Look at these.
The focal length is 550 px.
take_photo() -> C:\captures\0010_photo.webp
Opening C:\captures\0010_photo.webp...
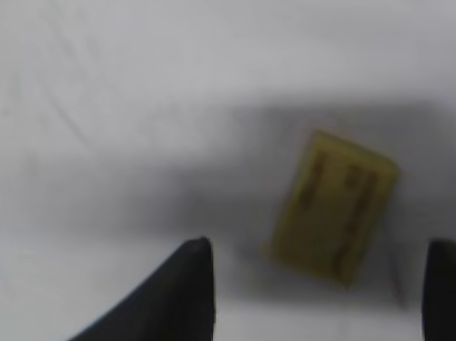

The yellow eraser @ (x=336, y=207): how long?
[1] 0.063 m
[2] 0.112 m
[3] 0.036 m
[3] 0.036 m
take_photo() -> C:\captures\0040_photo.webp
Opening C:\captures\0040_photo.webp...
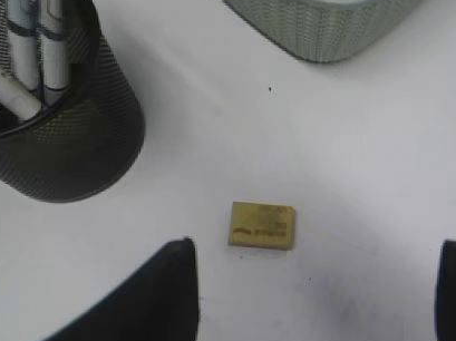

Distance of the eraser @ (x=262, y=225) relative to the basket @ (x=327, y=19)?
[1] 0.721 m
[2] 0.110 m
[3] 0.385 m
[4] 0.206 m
[2] 0.110 m
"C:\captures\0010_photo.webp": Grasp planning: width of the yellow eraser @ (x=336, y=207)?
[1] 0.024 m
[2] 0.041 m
[1] 0.024 m
